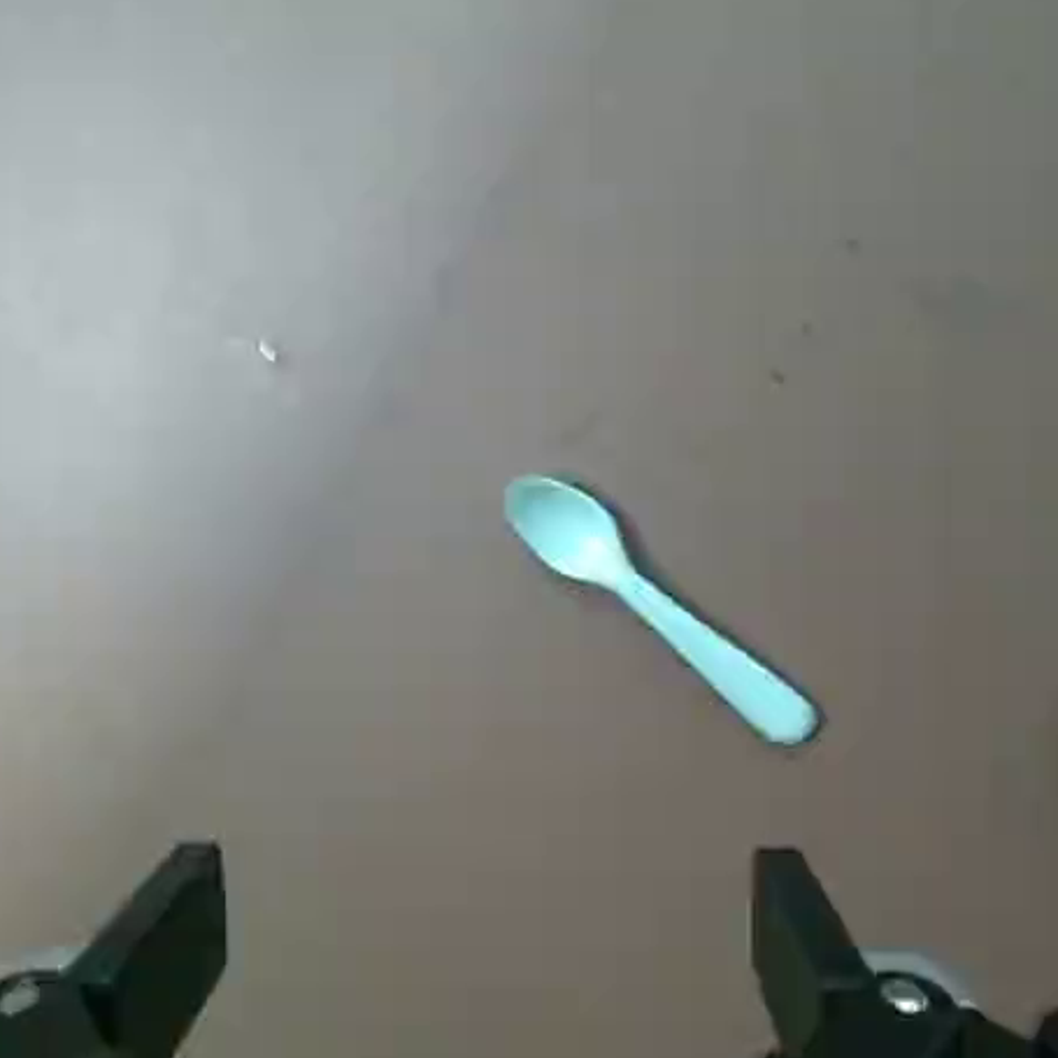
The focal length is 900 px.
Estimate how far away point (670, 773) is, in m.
0.399
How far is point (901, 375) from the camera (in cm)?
35.1
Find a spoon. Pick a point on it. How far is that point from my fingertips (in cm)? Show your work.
Where the fingertips would meet: pixel (495, 856), depth ≈ 15.6 cm
Spoon: pixel (559, 524), depth ≈ 38.7 cm
Ahead = object depth - fingertip depth = 38.7 - 15.6 = 23.1 cm
Right of the fingertips ≈ 1.5 cm
Down from the fingertips ≈ -6.2 cm
Total distance = √(ahead² + right² + down²) = √(23.1² + 1.5² + (-6.2)²) = 24.0 cm
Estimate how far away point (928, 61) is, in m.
0.328
